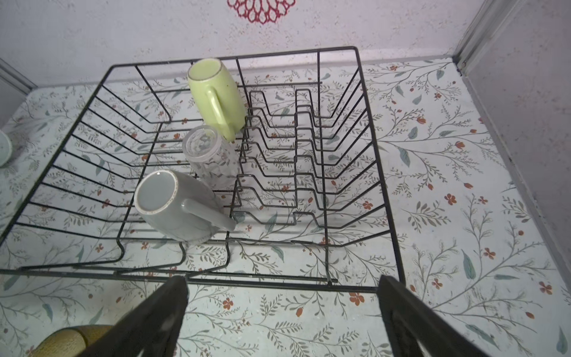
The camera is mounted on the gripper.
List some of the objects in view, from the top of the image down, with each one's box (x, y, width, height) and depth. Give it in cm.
black wire dish rack: [0, 47, 404, 245], 34.2 cm
green mug: [187, 58, 59, 84], 32.1 cm
clear drinking glass: [182, 125, 57, 65], 28.8 cm
gray mug: [134, 170, 102, 75], 22.8 cm

